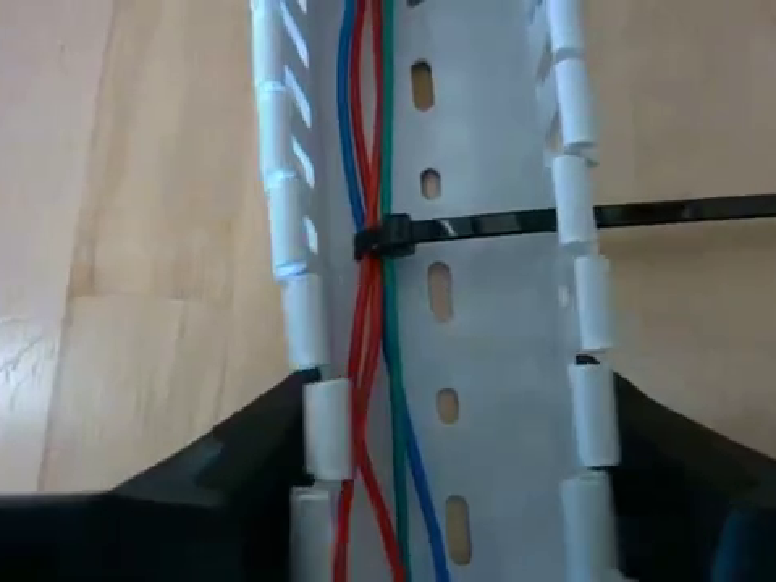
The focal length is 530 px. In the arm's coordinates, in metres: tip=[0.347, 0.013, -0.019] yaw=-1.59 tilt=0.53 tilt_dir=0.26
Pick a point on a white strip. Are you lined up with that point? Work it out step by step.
White strip: at (325, 395)
Spot straight below the gripper: (445, 386)
Offset right in the picture ≈ -0.019 m
Offset up in the picture ≈ 0.000 m
Picture right, in the arm's axes = (cos(yaw), sin(yaw)) = (cos(-1.59), sin(-1.59)) = (-0.019, -1.000)
Picture up, in the arm's axes = (-sin(yaw), cos(yaw)) = (1.000, -0.019)
Move = offset right × picture right + offset up × picture up = -0.019 × (-0.019, -1.000) + 0.000 × (1.000, -0.019) = (0.000, 0.019) m
Target = tip + move = (0.347, 0.013) + (0.000, 0.019) = (0.347, 0.032) m
Length of the move = √(0.000² + 0.019²) = 0.019 m
Lined up (within 0.02 m)? 0.019 < 0.02, so yes
